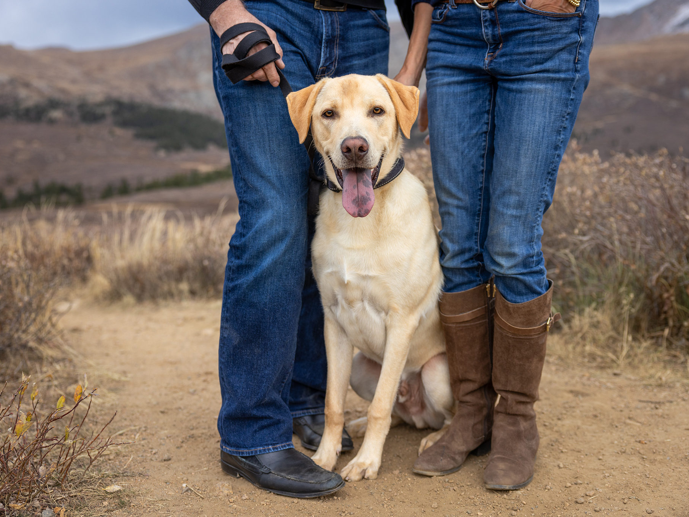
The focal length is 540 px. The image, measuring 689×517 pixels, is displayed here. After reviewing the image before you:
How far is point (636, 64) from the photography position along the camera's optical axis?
30.2 metres

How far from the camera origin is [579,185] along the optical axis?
4318 mm

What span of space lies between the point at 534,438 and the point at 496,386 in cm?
24

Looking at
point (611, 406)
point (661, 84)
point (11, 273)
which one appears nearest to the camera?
point (611, 406)

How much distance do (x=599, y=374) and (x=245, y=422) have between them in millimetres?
2216

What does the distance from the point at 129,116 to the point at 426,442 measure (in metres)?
30.2

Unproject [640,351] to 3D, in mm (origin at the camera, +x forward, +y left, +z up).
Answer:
(3261, -1788, -564)

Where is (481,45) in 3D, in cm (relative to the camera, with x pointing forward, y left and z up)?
(203, -51, 80)

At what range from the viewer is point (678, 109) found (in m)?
24.6

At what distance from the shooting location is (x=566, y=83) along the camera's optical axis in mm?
1909

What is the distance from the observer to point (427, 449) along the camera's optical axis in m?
2.22

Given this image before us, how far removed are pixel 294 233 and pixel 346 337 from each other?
0.58m

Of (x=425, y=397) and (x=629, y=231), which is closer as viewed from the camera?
(x=425, y=397)

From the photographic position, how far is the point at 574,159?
602 cm

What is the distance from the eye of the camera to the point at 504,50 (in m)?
1.96

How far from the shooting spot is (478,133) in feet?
6.93

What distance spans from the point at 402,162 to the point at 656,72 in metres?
32.7

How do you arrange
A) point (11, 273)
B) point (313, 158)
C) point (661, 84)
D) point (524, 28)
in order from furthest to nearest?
point (661, 84) > point (11, 273) > point (313, 158) > point (524, 28)

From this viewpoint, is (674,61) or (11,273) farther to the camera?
(674,61)

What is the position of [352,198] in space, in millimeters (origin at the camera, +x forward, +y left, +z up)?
(2047, -30, 224)

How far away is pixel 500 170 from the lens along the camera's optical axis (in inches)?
78.2

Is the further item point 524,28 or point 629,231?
point 629,231

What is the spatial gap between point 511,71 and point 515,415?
51.8 inches
